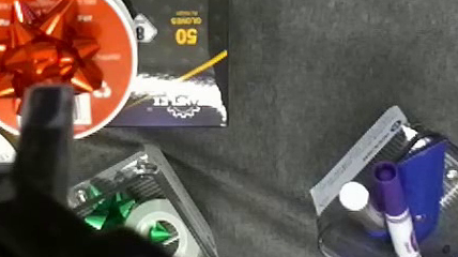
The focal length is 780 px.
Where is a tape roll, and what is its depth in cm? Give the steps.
Location: (154, 214)
Edges: (136, 206), (201, 250)
Size in pixels = sqrt((201 - 136)^2 + (250 - 206)^2) = 78 px
Actual size: about 5.3 cm
Depth = focal length * actual size / size in pixels = 780 * 5.3 / 78 = 53.0 cm
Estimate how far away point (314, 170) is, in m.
0.55
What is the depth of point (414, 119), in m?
0.53
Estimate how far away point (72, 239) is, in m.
0.10
